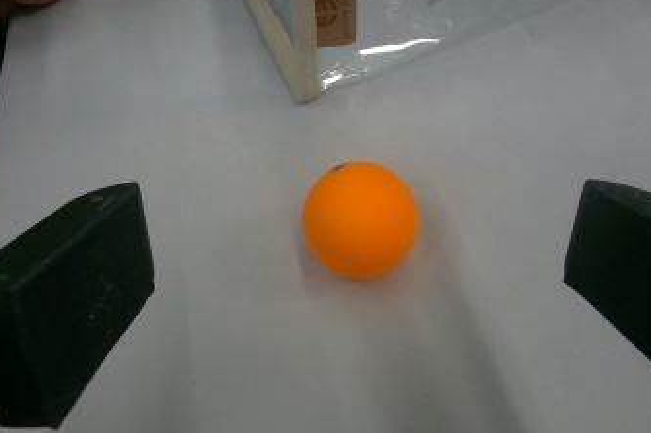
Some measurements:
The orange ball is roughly 37 millimeters across.
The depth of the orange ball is 133 millimeters.
